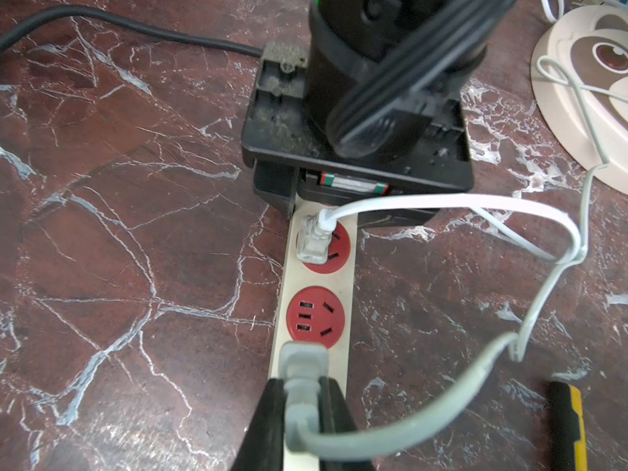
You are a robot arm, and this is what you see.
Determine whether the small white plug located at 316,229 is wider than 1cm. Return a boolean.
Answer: True
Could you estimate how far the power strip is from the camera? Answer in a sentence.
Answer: The estimated depth of the power strip from the camera is 13.9cm.
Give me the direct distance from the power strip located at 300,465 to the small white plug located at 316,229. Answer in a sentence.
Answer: distance from the power strip located at 300,465 to the small white plug located at 316,229 is roughly 11.3cm
